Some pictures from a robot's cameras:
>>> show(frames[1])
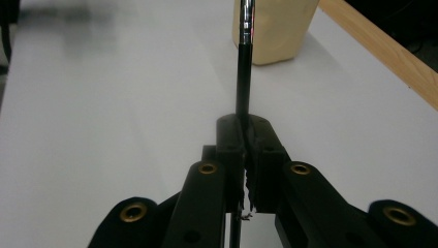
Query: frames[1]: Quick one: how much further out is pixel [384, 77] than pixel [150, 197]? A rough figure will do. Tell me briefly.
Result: Close to 10 cm.
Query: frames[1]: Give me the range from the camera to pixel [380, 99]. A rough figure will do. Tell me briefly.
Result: Looks like 29 cm.
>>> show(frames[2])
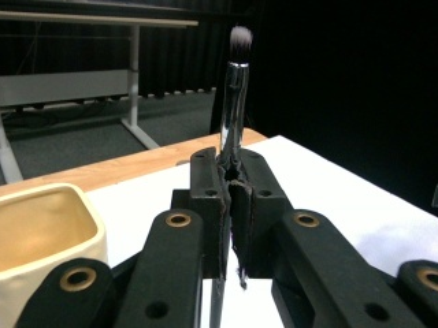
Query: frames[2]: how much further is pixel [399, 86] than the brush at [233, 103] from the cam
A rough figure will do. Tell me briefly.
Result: by 88 cm
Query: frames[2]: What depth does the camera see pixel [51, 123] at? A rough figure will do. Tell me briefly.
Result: 181 cm, roughly.
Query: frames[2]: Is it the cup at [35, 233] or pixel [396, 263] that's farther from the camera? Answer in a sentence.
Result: Pixel [396, 263] is the farther one.
